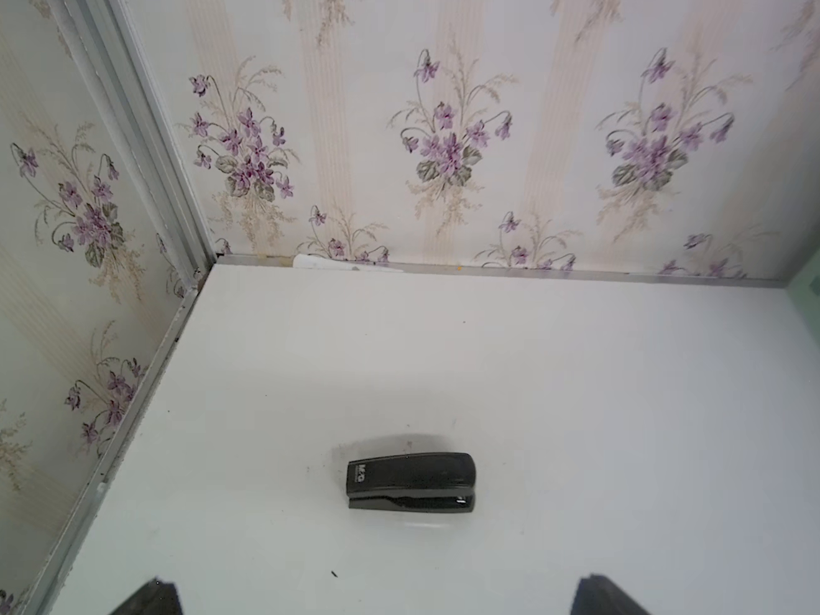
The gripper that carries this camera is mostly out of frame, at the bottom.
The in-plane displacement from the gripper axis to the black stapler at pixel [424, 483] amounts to 4 centimetres to the right and 13 centimetres down.
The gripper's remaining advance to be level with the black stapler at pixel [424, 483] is 18 centimetres.
